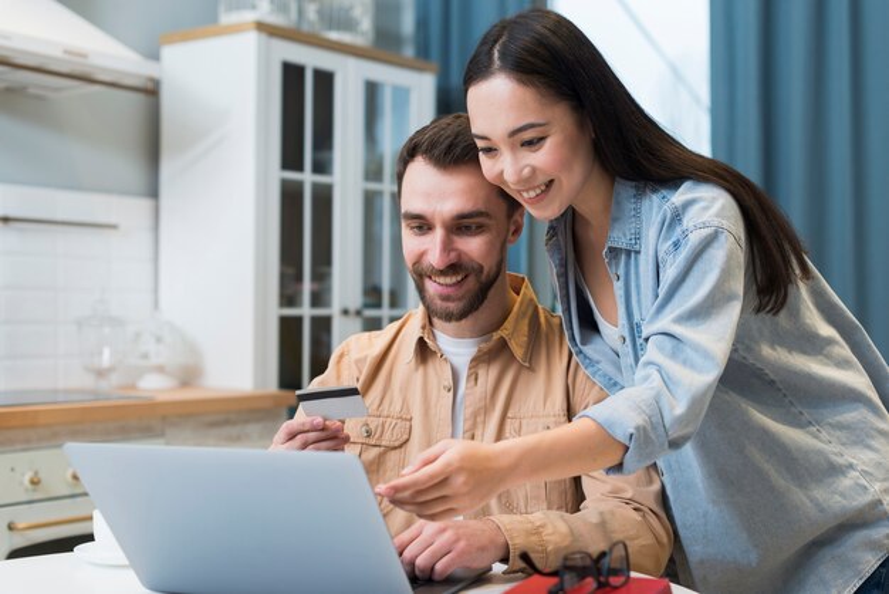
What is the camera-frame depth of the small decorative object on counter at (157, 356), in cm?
351.0
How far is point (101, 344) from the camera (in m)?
3.492
